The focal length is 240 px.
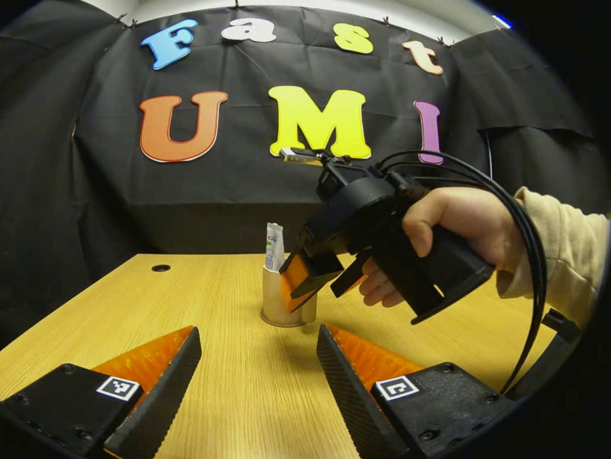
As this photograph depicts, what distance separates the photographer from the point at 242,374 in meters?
0.220

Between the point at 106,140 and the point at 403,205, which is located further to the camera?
the point at 106,140

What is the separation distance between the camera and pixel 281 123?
67.1 centimetres

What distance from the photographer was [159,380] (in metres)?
0.072

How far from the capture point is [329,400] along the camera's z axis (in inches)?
7.43

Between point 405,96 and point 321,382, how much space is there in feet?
3.353

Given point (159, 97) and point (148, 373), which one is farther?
point (159, 97)

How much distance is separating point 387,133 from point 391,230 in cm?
71.3

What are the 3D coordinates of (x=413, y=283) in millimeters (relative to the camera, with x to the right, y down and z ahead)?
(93, 51, 185)

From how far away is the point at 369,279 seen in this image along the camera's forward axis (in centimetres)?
24.8

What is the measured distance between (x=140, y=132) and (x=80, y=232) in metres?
0.387

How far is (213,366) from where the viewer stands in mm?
225

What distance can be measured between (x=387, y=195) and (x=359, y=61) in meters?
0.900

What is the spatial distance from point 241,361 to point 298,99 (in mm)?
787

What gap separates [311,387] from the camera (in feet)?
0.691

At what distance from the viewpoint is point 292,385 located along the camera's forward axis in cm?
21.2

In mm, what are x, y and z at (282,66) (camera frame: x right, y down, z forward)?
(-48, -640, 645)

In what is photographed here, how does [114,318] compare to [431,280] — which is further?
[114,318]

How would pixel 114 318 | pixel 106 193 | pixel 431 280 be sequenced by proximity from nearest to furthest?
pixel 431 280
pixel 114 318
pixel 106 193

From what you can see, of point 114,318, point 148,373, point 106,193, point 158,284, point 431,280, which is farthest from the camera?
point 106,193

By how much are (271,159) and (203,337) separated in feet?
1.873

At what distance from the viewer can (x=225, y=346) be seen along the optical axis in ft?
0.883

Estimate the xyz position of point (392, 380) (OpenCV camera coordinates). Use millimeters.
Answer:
(40, 70, 77)
